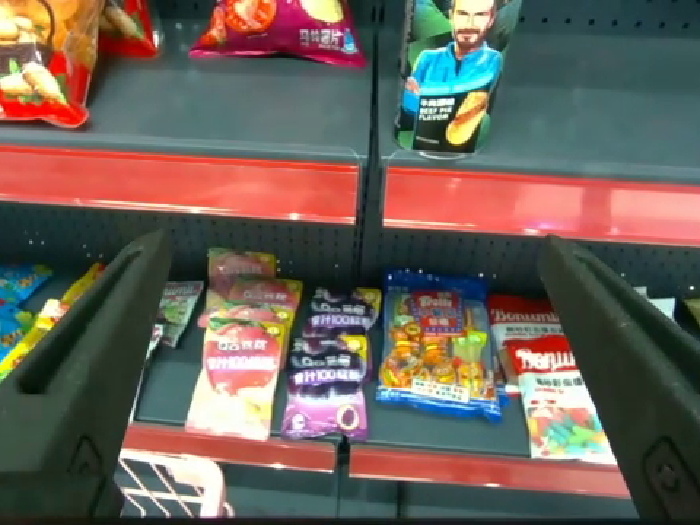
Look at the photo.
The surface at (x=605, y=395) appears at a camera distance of 0.105 m.
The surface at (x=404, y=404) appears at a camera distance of 0.631 m.
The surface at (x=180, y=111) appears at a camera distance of 0.358 m.
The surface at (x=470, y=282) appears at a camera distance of 0.766 m.
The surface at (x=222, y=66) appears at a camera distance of 0.438 m.
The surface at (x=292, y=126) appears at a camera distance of 0.343 m.
